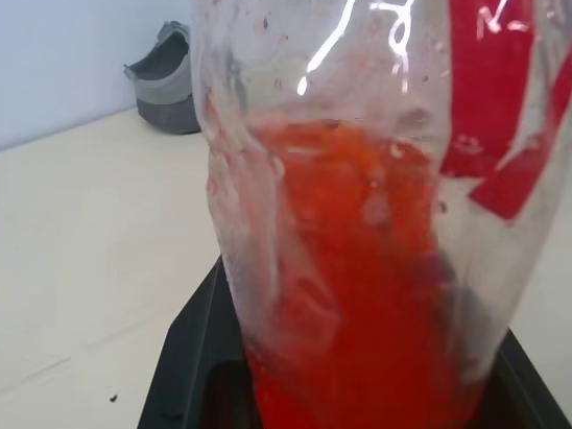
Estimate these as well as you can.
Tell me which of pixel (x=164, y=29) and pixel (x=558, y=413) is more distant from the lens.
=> Pixel (x=164, y=29).
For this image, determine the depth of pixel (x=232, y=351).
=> 6 cm.
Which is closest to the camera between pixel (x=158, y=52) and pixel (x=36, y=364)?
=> Pixel (x=36, y=364).
